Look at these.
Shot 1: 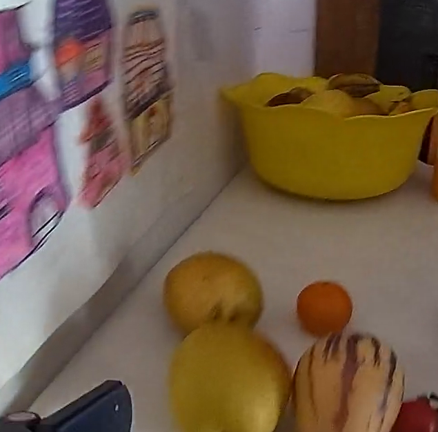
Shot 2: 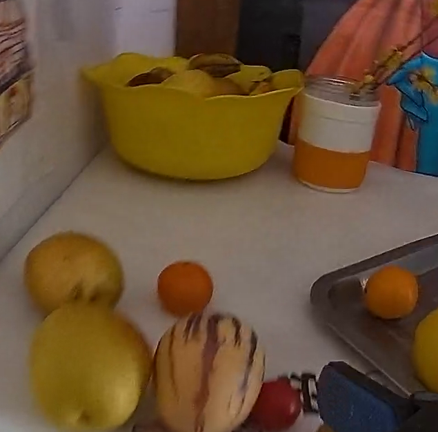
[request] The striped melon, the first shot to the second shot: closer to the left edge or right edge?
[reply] left edge
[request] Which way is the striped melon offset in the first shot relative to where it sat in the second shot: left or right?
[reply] right
